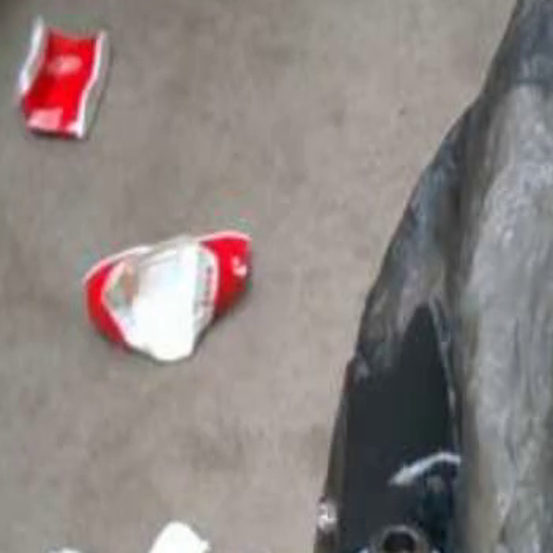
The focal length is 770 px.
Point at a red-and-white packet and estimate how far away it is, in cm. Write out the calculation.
Location: (153, 293)
Edges: (86, 310), (243, 290)
Size in pixels = sqrt((243 - 86)^2 + (310 - 290)^2) = 158 px
Real size: about 14.6 cm
Depth = focal length * real size / size in pixels = 770 * 14.6 / 158 = 71.2 cm
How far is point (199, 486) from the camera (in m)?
0.628
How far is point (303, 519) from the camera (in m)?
0.607
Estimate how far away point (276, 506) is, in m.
0.613
